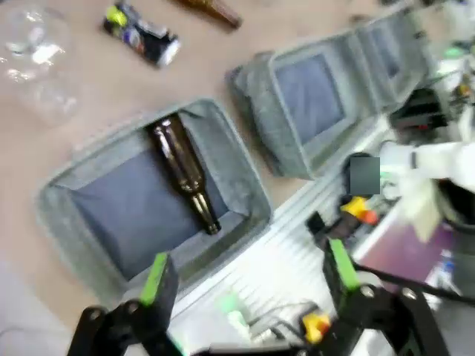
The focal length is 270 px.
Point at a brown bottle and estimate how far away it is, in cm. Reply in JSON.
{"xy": [184, 170], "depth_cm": 37.1}
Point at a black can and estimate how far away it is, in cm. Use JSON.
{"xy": [142, 35], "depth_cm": 34.3}
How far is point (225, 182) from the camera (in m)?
0.447
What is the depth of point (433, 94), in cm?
176.1
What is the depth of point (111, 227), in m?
0.370
